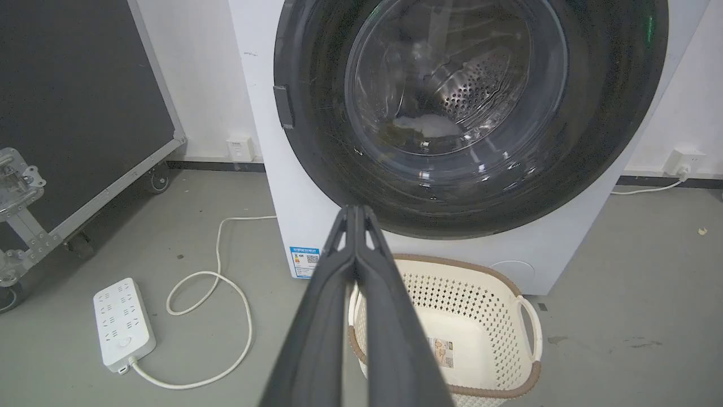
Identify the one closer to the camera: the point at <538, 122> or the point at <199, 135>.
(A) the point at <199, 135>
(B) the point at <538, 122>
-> (B)
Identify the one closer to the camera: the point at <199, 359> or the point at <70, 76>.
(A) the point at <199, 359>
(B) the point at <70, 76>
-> (A)
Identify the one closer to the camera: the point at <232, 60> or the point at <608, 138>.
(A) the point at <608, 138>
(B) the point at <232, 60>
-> (A)
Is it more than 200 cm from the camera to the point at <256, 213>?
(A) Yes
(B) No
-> (B)
